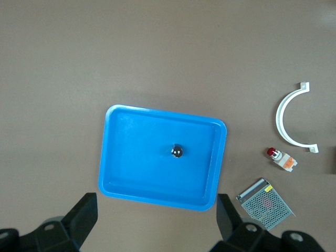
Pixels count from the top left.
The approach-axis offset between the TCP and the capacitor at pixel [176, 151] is 37.2 cm.
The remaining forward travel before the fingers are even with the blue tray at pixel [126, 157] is 42.7 cm.
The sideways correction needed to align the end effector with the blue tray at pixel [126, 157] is 11.6 cm to the left.
